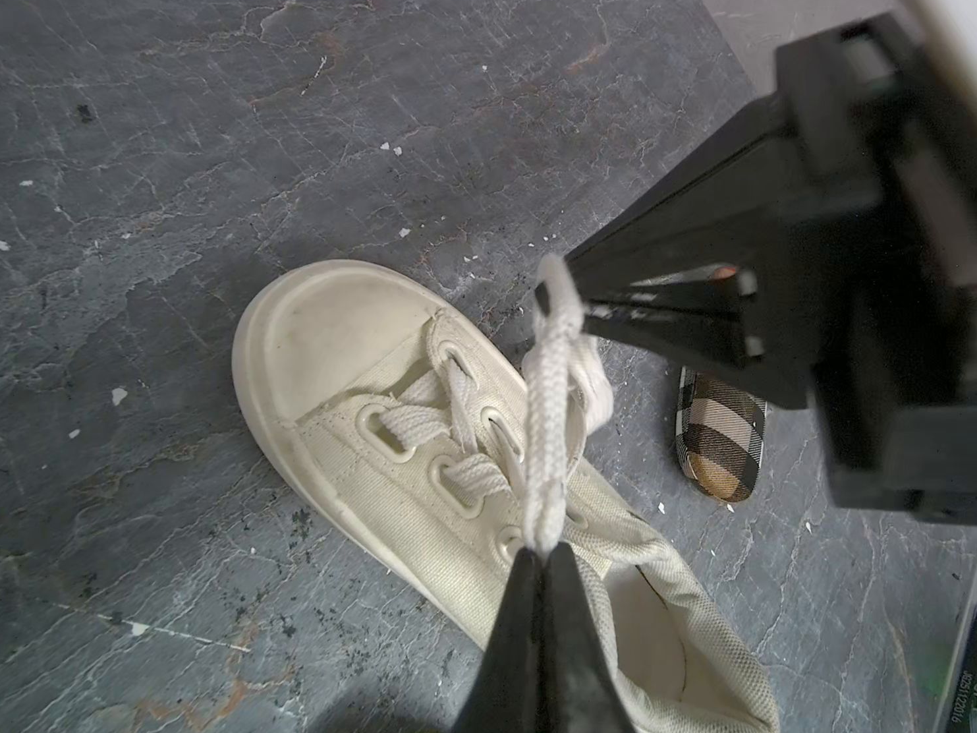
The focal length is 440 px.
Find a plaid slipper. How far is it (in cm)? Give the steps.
Position in the image: (721, 434)
Edge pixels: (674, 432), (762, 442)
Span in the image = sqrt((762 - 674)**2 + (442 - 432)**2) = 89 px
Actual span ~ 5.7 cm
Depth = focal length * actual span / span in the image = 440 * 5.7 / 89 = 28.2 cm
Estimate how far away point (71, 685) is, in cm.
14.0
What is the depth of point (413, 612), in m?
0.190
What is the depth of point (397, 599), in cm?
18.9
